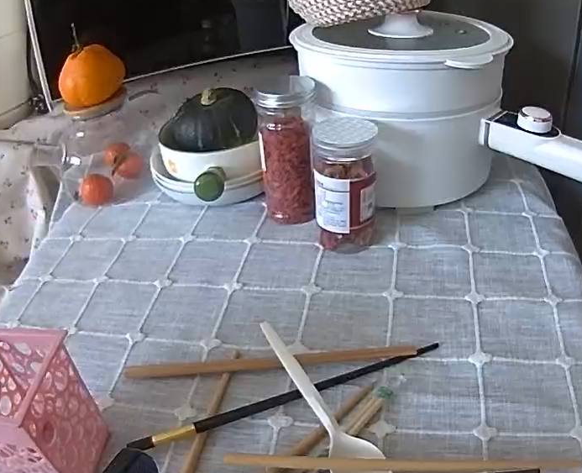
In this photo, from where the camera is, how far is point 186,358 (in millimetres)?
410

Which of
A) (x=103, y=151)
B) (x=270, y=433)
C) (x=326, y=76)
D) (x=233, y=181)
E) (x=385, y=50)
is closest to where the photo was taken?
(x=270, y=433)

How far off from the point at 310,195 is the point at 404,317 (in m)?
0.179

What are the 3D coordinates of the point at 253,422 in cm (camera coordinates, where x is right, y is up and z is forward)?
(-2.9, -13.1, 35.2)

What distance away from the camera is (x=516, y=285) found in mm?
433

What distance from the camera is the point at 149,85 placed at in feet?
2.244

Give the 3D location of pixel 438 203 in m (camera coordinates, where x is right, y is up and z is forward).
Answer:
(0.155, 0.036, 0.531)

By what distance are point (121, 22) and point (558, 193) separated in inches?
24.46

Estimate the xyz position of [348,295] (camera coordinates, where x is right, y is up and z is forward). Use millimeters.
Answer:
(50, -52, 452)

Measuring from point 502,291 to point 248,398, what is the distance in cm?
24.0

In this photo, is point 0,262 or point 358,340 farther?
point 0,262

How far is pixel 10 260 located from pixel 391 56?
2.093ft

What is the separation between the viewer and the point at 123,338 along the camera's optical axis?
434 mm

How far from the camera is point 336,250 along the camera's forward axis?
0.502m

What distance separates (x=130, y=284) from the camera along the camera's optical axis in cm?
49.3

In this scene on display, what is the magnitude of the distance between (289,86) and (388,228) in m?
0.175

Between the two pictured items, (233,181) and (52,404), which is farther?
(233,181)

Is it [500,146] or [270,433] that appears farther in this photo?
[500,146]

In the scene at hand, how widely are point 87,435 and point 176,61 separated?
1.674ft

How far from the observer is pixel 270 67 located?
2.396ft

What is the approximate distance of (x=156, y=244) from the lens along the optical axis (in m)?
0.542

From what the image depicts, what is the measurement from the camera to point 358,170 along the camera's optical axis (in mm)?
457

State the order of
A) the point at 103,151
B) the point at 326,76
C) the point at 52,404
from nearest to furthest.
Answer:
the point at 52,404 < the point at 326,76 < the point at 103,151
